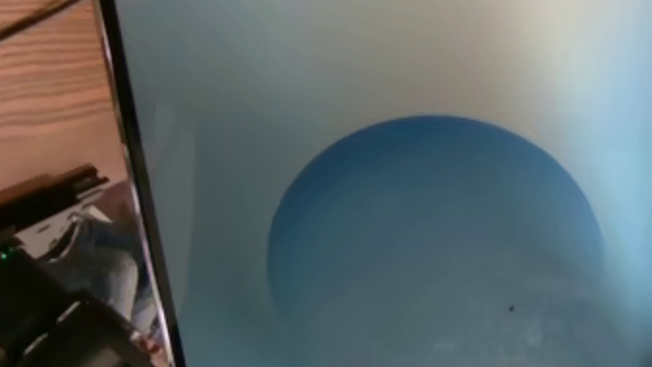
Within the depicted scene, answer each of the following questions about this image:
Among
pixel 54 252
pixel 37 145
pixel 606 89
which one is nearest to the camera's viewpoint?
pixel 606 89

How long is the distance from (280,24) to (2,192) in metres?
0.511

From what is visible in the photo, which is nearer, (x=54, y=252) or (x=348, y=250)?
(x=348, y=250)

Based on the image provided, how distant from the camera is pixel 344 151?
0.070 meters

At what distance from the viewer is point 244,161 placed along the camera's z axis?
7.3cm

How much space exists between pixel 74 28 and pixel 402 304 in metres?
0.395

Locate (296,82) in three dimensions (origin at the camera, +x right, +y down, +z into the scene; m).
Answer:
(-0.003, -0.011, 0.068)

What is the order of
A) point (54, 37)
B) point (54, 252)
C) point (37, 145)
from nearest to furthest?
point (54, 37) → point (37, 145) → point (54, 252)

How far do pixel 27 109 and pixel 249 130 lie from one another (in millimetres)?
427

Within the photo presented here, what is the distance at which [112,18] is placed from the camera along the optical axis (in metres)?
0.070

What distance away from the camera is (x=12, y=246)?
0.522 meters

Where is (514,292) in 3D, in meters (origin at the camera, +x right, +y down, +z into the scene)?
(0.023, 0.013, 0.074)

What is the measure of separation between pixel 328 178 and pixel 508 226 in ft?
0.071

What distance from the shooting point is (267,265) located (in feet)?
0.252

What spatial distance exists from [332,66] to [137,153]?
2.5 centimetres

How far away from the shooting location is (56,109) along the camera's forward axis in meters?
0.486

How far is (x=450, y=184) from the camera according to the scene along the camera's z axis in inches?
2.78

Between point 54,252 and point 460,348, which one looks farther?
point 54,252

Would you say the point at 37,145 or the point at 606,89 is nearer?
the point at 606,89

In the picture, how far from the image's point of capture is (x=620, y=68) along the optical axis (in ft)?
0.207

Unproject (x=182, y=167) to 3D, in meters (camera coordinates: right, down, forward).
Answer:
(-0.016, -0.002, 0.074)

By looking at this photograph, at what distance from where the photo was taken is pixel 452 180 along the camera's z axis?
0.231ft
